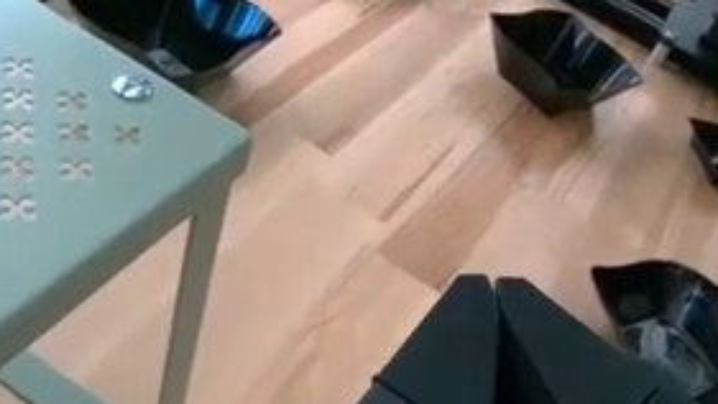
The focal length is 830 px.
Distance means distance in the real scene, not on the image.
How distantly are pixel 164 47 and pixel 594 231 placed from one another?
0.26m

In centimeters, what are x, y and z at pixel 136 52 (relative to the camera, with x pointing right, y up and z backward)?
(-11.6, 7.9, -44.3)

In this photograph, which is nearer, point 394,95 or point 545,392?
point 545,392

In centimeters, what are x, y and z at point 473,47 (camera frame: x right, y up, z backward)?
(8.3, 11.1, -58.5)

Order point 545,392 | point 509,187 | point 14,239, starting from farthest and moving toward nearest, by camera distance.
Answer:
1. point 509,187
2. point 14,239
3. point 545,392

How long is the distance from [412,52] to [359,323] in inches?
9.58

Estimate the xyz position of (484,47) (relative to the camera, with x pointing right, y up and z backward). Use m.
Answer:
(0.091, 0.112, -0.590)

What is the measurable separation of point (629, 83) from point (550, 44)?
0.07m

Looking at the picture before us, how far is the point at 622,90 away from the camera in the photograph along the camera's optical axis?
57.5cm

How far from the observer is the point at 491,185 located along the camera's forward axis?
0.47 metres

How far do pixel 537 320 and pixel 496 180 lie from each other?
392 mm

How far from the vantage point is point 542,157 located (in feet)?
1.67

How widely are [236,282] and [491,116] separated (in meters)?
0.23

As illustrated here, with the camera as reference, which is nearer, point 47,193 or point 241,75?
point 47,193

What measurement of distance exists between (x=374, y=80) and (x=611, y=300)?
0.20 meters

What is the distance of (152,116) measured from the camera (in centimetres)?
19.7

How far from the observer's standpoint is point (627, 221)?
0.48m

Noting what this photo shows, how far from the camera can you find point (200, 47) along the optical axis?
0.47 m

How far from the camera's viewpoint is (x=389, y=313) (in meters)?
0.38

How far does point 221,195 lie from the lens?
207mm

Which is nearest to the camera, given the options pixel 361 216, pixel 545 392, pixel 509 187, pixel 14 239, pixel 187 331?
pixel 545 392

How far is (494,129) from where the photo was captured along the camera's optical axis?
0.51 meters

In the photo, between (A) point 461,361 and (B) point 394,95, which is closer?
(A) point 461,361
